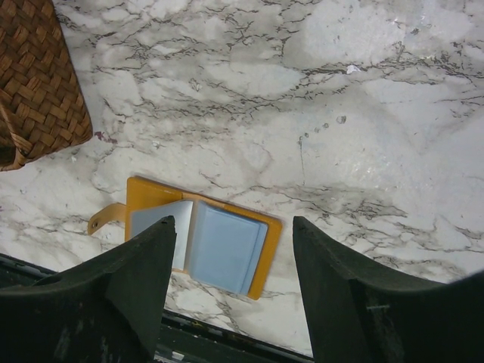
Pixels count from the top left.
Would you say the woven tray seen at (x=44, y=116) is less than 14 centimeters from the gripper's fingertips? Write 1 for yes and 0 for no. 0
